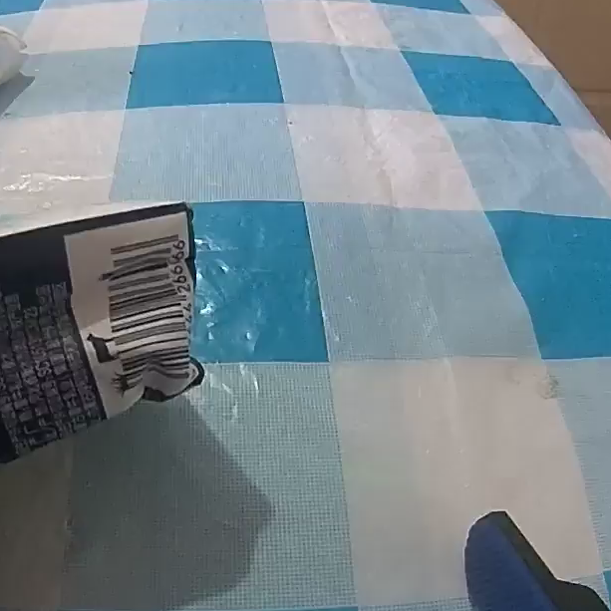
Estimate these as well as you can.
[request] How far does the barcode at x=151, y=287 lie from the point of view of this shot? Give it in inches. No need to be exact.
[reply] About 4 in.
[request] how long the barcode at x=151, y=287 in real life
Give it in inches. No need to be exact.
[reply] About 1 in.
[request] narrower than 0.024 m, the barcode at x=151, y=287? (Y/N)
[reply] Y.
